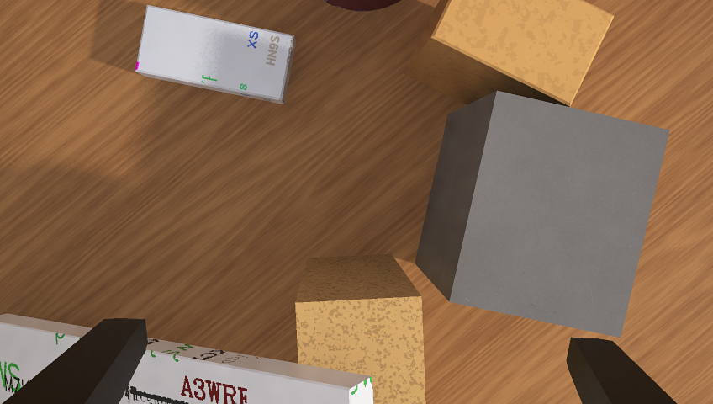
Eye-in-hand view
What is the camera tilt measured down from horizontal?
Approximately 86 deg.
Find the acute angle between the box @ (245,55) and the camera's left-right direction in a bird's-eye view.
Approximately 11 deg.
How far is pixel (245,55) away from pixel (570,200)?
Approximately 5.4 inches.
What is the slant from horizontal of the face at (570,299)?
Approximately 0 deg.
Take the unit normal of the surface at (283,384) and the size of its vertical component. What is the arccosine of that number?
Approximately 35 deg.
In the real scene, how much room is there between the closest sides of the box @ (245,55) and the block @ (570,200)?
Approximately 2.7 inches.
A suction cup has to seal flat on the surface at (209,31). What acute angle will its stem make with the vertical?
Approximately 0 deg.
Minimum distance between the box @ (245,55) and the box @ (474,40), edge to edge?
Approximately 1.9 inches.
